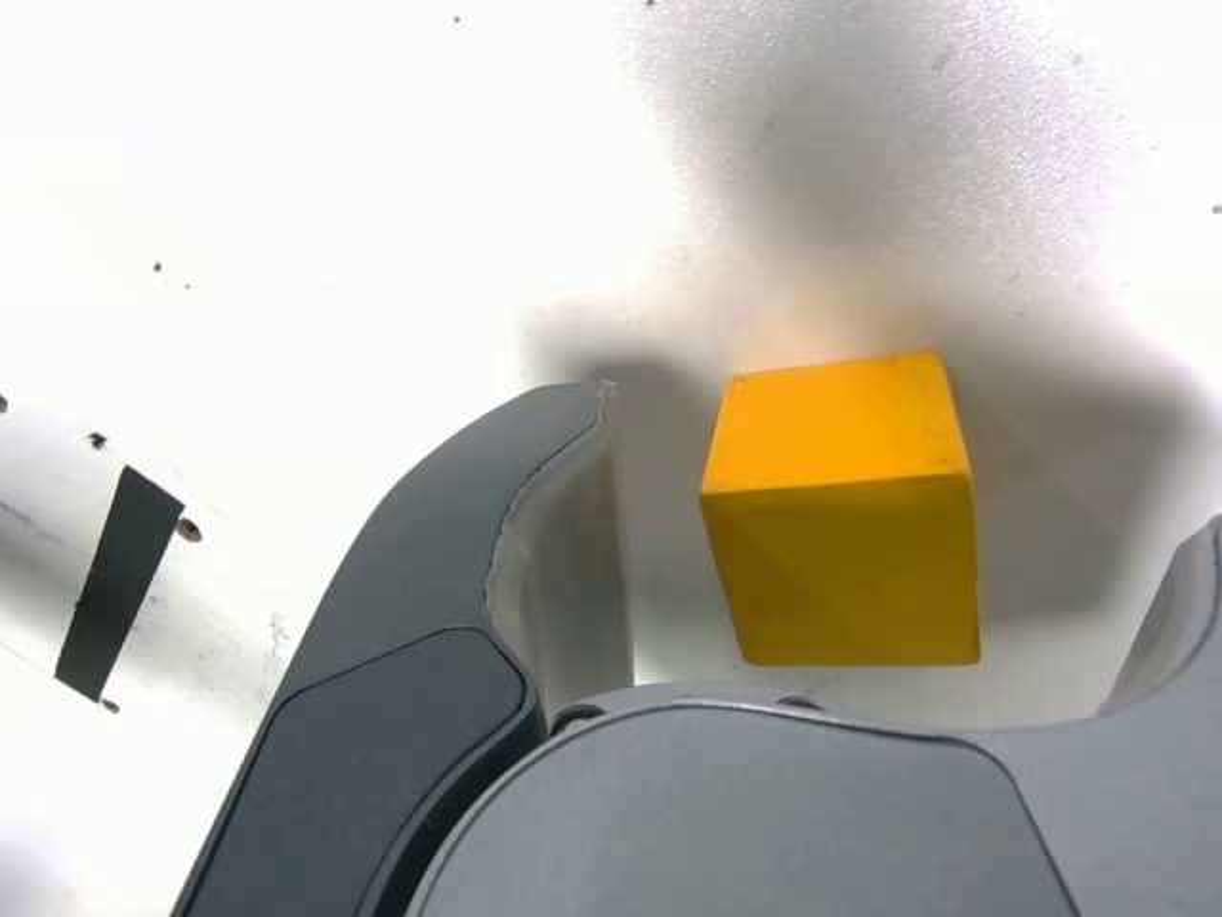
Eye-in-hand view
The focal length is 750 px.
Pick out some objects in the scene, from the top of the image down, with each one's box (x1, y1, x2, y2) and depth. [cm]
yellow cube: [701, 353, 980, 665], 11.4 cm
black tape strip: [55, 466, 183, 701], 22.6 cm

